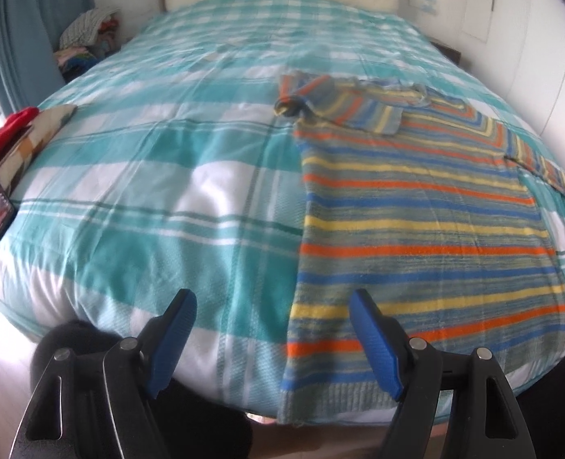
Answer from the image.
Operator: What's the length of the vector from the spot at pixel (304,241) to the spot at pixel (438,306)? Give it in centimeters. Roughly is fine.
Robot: 12 cm.
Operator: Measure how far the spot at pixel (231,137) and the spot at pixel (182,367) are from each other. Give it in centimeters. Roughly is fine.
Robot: 25 cm.
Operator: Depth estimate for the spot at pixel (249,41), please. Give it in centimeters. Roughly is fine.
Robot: 64 cm.
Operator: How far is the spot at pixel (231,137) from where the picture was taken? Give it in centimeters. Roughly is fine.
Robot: 28 cm.
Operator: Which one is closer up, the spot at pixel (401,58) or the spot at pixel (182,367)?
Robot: The spot at pixel (182,367).
